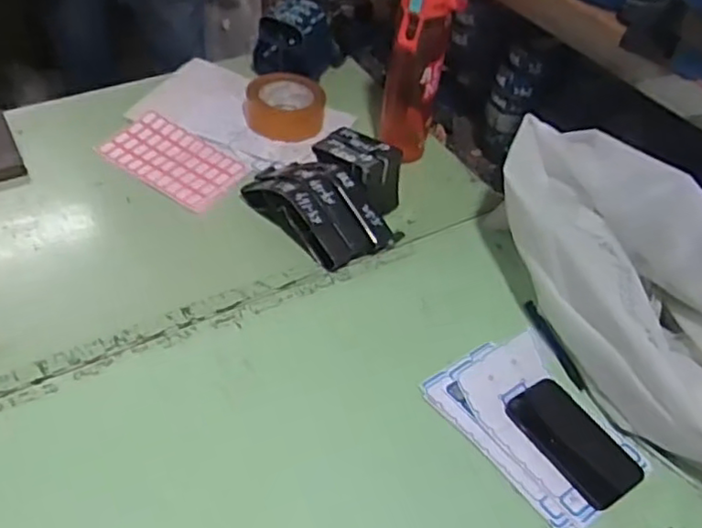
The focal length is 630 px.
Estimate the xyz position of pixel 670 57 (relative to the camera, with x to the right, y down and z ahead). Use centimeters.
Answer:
(32.6, -20.4, 69.0)

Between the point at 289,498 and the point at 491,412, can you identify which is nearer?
the point at 289,498

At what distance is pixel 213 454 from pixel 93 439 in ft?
0.42

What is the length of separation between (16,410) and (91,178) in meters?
0.38

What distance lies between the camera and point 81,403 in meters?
0.66

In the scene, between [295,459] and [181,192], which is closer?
[295,459]

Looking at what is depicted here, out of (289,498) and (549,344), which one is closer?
(289,498)

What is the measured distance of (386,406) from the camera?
2.198 feet

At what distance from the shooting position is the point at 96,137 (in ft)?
3.22

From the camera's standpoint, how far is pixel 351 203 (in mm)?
840

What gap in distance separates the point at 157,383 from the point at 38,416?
0.414 ft

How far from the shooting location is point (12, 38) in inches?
73.26

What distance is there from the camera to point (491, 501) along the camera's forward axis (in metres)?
0.60

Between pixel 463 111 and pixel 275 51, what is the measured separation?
0.33 m

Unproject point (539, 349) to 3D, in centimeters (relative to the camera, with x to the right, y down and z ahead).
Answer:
(22.8, 10.8, 75.7)

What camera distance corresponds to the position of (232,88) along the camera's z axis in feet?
3.55

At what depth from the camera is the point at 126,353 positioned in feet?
2.34

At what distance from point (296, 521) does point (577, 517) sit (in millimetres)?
282

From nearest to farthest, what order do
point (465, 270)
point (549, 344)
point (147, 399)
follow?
point (147, 399), point (549, 344), point (465, 270)

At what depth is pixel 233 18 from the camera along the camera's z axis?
1.56 metres

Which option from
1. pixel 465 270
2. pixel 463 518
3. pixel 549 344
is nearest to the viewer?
pixel 463 518

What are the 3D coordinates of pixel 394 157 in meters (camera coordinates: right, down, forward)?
(0.056, -0.134, 0.868)

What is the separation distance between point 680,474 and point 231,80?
2.900ft
